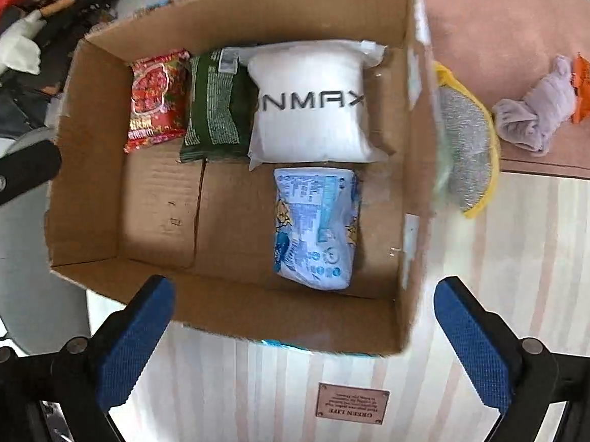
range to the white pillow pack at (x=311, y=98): 22.6 centimetres.
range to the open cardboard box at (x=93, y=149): 28.9 centimetres.
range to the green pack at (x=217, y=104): 26.8 centimetres.
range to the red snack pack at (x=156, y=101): 28.9 centimetres.
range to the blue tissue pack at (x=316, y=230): 22.9 centimetres.
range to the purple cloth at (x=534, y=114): 20.8 centimetres.
